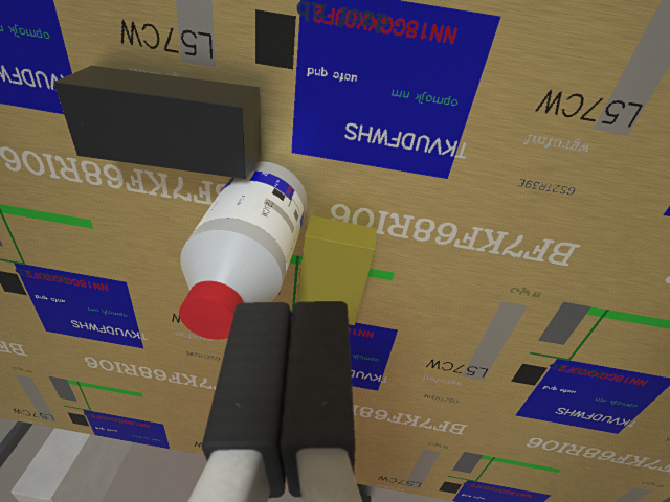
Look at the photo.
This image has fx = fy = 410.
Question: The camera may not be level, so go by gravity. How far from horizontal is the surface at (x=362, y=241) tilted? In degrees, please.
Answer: 89 degrees

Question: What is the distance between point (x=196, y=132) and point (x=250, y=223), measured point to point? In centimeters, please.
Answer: 6.3 centimetres

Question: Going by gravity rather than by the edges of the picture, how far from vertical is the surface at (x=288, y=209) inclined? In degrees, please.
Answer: 0 degrees

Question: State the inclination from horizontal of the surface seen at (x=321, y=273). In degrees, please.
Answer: 0 degrees

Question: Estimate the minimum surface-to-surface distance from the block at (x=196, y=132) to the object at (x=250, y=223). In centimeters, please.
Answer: 0.5 centimetres

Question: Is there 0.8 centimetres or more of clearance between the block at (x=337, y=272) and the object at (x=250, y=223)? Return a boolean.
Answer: False

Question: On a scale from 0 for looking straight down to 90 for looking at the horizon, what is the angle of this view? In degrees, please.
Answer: 38 degrees

